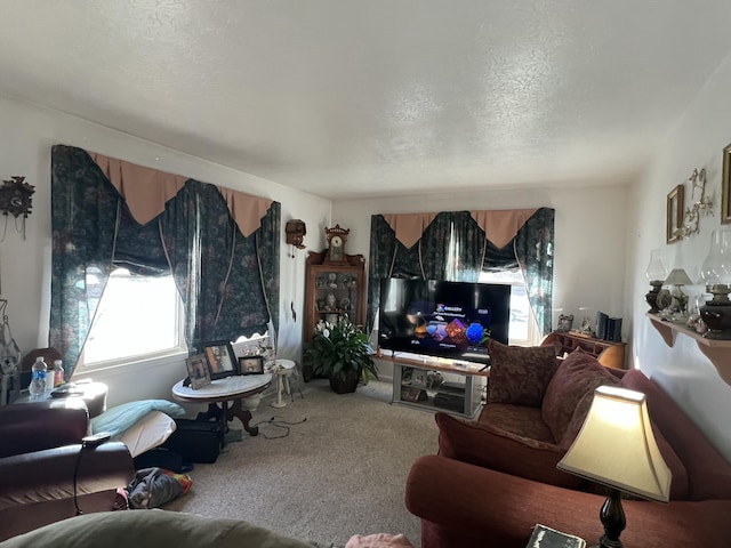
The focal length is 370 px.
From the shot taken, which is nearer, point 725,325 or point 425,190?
point 725,325

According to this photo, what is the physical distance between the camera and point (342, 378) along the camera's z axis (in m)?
4.22

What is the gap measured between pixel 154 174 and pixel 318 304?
7.87ft

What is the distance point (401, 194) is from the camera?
4.65 meters

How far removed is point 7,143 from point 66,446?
182cm

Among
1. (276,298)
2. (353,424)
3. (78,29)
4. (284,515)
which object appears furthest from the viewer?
(276,298)

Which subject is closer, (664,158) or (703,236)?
(703,236)

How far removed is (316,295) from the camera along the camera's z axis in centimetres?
471

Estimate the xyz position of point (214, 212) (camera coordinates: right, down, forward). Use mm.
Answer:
(-1406, -568, 3402)

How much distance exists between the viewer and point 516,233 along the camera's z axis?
13.2 ft

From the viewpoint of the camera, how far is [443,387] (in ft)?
13.1

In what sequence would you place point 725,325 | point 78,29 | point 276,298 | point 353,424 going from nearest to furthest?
point 725,325, point 78,29, point 353,424, point 276,298

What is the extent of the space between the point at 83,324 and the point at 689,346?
3.55 metres

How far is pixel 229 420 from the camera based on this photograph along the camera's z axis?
128 inches

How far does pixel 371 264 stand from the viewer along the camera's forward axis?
4793mm

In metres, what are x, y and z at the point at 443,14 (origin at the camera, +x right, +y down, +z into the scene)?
(0.28, -0.93, 1.31)

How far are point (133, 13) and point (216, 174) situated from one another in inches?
86.1

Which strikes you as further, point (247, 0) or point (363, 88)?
point (363, 88)

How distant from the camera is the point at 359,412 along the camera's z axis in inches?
147

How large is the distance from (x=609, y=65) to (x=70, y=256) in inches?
127

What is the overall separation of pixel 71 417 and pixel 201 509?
936 mm

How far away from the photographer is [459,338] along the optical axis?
12.9ft

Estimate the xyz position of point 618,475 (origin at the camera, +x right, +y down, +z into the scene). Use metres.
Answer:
(0.71, 0.56, 1.02)
